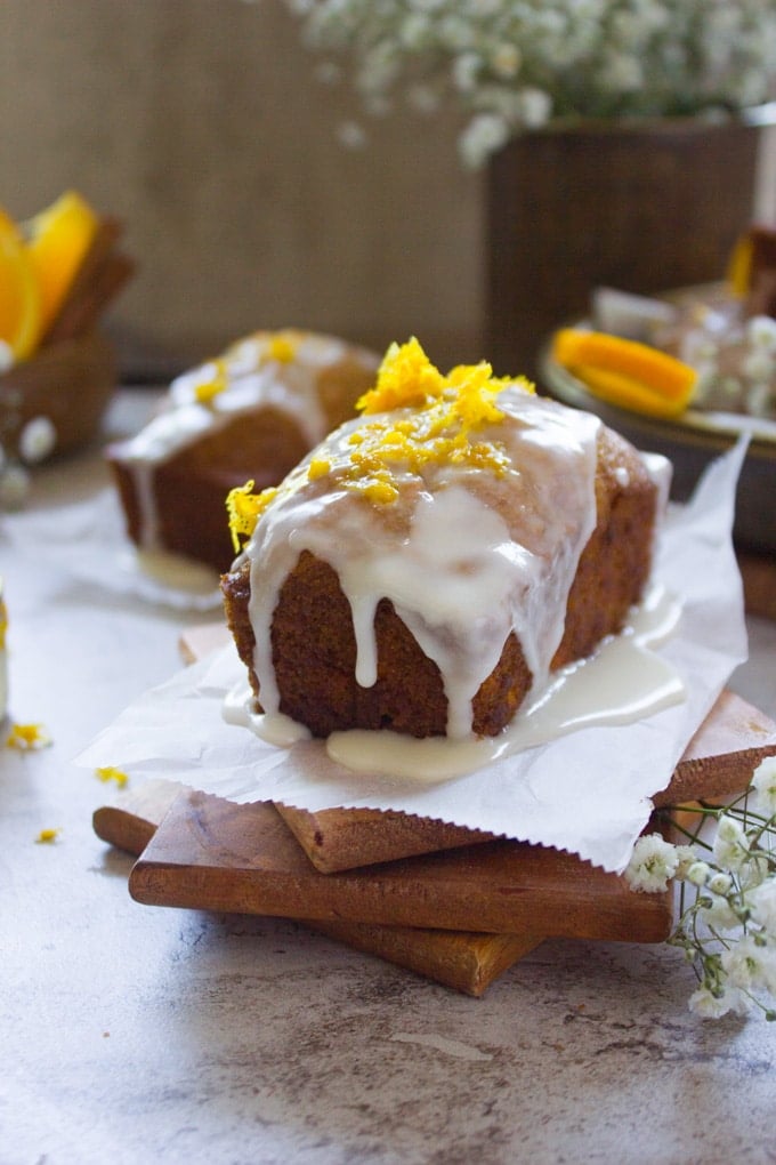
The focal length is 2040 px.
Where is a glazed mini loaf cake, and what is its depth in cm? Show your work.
Location: (438, 557)
Edges: (243, 658), (635, 452)
Apparent span = √((635 − 243)² + (658 − 452)²) = 443 px
Actual span ≈ 11.9 cm
Depth = focal length × actual span / apparent span = 2040 × 11.9 / 443 = 54.8 cm
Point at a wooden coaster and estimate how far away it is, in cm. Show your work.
Location: (370, 938)
Edges: (98, 809), (499, 973)
Apparent span = √((499 − 98)² + (973 − 809)²) = 433 px
Actual span ≈ 10.9 cm
Depth = focal length × actual span / apparent span = 2040 × 10.9 / 433 = 51.4 cm
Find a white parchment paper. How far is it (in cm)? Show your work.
Location: (506, 790)
Edges: (78, 762), (743, 659)
Apparent span = √((743 − 78)² + (762 − 659)²) = 673 px
Actual span ≈ 17.9 cm
Depth = focal length × actual span / apparent span = 2040 × 17.9 / 673 = 54.3 cm
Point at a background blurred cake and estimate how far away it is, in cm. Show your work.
Location: (232, 435)
Edges: (127, 531), (344, 340)
Apparent span = √((344 − 127)² + (531 − 340)²) = 289 px
Actual span ≈ 10.8 cm
Depth = focal length × actual span / apparent span = 2040 × 10.8 / 289 = 76.2 cm
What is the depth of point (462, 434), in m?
0.567
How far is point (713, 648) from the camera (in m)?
0.608
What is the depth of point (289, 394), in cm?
77.4
